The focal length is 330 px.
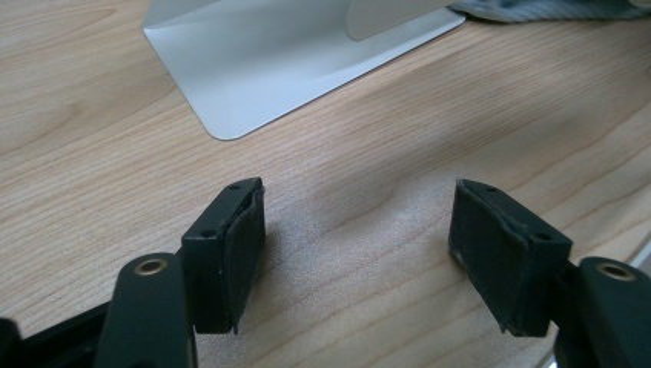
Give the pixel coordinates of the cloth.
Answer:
(539,11)

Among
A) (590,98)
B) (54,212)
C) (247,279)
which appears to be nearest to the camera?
(247,279)

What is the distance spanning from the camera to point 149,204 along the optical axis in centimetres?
11.4

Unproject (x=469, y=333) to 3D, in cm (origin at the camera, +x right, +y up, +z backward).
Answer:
(4.0, -4.2, -9.4)

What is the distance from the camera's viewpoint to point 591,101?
0.453 ft

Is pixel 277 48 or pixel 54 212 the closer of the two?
pixel 54 212

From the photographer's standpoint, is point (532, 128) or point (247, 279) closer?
point (247, 279)

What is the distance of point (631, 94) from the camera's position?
0.140m

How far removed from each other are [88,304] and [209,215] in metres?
0.059

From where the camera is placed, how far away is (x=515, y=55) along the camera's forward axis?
0.500 ft

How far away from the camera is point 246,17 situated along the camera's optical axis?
0.543ft

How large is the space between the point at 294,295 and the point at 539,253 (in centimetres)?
6.5

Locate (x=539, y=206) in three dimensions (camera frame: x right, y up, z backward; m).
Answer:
(0.073, -0.007, -0.114)

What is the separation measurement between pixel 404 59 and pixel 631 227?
0.105 m

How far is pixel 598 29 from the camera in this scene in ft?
0.530

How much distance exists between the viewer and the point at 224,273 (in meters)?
0.065

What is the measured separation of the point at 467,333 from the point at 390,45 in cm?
12.4

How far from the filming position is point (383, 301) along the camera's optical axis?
98mm
